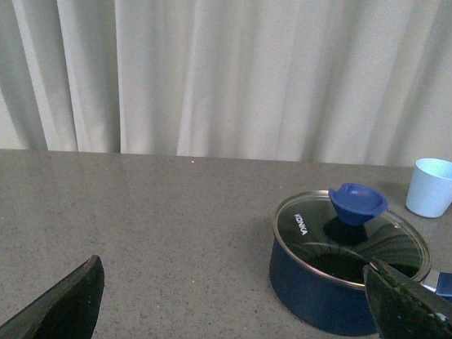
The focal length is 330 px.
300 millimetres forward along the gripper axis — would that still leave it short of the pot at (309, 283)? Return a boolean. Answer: false
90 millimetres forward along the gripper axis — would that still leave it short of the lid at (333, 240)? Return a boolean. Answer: true
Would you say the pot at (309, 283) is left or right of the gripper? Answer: right
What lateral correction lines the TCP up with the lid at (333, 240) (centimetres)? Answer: right 13.7 centimetres
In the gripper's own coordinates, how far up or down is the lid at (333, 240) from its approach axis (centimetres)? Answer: down 14.7 centimetres
